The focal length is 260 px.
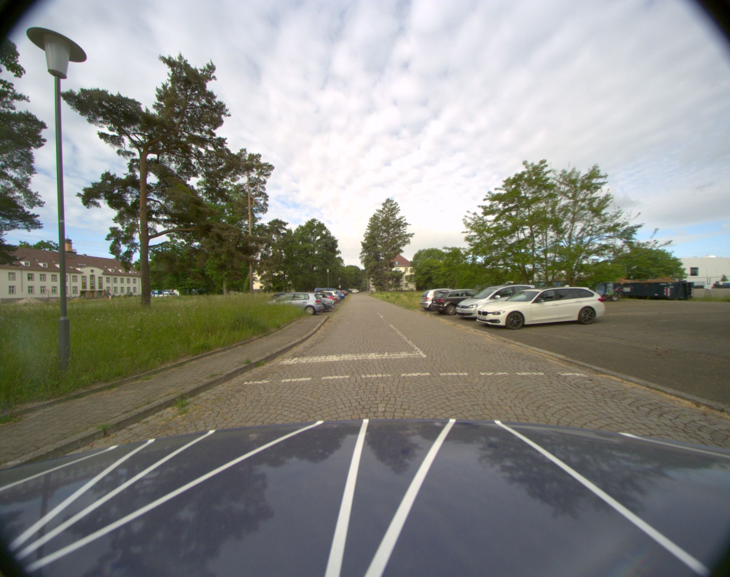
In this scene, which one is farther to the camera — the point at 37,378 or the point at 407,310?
the point at 407,310

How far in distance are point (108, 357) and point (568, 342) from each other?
11.2 meters

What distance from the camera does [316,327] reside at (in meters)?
11.3

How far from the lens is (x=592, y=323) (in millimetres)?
9398

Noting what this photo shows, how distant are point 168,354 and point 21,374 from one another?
1937mm

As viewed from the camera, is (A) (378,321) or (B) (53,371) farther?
(A) (378,321)

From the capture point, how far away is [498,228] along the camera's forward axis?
16.9m

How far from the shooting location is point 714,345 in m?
6.46

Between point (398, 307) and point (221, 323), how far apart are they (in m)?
17.3

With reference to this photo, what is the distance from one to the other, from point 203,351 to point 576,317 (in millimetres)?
11969

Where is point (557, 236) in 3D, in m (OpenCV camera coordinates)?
(14.20, -4.06, 19.08)

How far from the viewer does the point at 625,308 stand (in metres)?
14.5

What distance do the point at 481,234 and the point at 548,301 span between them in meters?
9.74

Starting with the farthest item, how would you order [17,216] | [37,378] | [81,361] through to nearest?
[17,216], [81,361], [37,378]

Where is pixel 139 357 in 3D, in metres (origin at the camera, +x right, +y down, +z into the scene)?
(-4.53, 1.32, 5.13)

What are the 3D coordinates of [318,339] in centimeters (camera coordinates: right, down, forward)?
(-172, 172, 924)

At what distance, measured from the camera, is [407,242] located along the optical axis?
7466 centimetres

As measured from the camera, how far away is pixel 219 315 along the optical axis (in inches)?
322

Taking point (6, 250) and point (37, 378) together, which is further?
point (6, 250)

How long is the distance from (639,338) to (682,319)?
213 inches

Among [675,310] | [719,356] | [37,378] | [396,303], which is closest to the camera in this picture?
[37,378]

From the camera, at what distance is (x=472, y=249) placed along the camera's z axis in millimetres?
22052

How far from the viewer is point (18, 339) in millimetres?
5221
